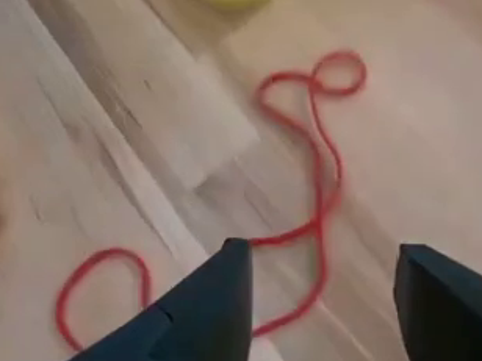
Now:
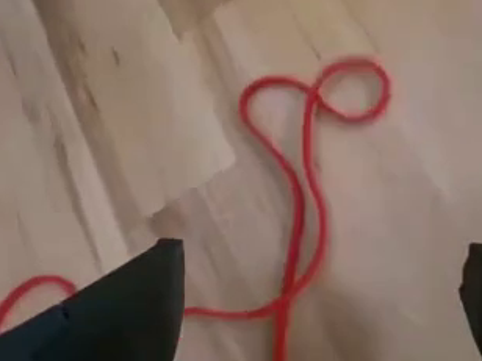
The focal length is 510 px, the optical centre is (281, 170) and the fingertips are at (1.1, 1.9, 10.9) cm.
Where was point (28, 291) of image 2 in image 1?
[92, 268]
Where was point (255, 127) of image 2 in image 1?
[271, 108]
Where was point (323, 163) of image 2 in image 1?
[328, 123]
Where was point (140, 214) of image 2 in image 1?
[186, 188]
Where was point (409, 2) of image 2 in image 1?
[367, 16]
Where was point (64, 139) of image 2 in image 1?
[108, 146]
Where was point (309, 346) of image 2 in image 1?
[343, 248]
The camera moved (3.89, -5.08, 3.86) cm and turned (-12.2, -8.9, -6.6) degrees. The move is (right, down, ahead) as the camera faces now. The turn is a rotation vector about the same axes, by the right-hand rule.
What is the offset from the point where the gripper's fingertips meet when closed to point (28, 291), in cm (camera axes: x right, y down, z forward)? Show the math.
In image 1: (92, 268)
Lens distortion: small
Without the rotation = (92, 268) rotated by (12.2, 8.9, 6.6) degrees = (177, 140)
Parallax in y = 140 − 291 = -151 px
Pixels from centre = 140 − 170 = -30 px
Depth = (focal length × move down − pixels from centre × move ahead) ÷ parallax = (510 × (-5.08) − (-30) × 3.86) ÷ (-151) = (-2590.8 − (-115.8)) ÷ (-151) = -2475 ÷ (-151) = 16.4 cm
Right of the camera = (x − centre x) × depth ÷ focal length = (28 − 281) × 16.4 ÷ 510 = -8.1 cm
Down from the camera = (y − centre y) × depth ÷ focal length = (291 − 170) × 16.4 ÷ 510 = 3.9 cm
Offset = (right, down, depth) − fingertips = (-8.1, 3.9, 16.4) − (1.1, 1.9, 10.9) = (-9.2, 2.0, 5.5) cm
Is that point where the fingertips would close? no
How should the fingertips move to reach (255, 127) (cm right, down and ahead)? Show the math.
In image 1: (271, 108)
Lens distortion: small
Without the rotation = (271, 108) rotated by (12.2, 8.9, 6.6) degrees = (367, -4)
Parallax in y = -4 − 127 = -131 px
Pixels from centre = -4 − 170 = -174 px
Depth = (focal length × move down − pixels from centre × move ahead) ÷ parallax = (510 × (-5.08) − (-174) × 3.86) ÷ (-131) = (-2590.8 − (-671.64)) ÷ (-131) = -1919.16 ÷ (-131) = 14.7 cm
Right of the camera = (x − centre x) × depth ÷ focal length = (255 − 281) × 14.7 ÷ 510 = -0.7 cm
Down from the camera = (y − centre y) × depth ÷ focal length = (127 − 170) × 14.7 ÷ 510 = -1.2 cm
Offset = (right, down, depth) − fingertips = (-0.7, -1.2, 14.7) − (1.1, 1.9, 10.9) = (-1.8, -3.1, 3.8) cm
Is that point where the fingertips would close? no
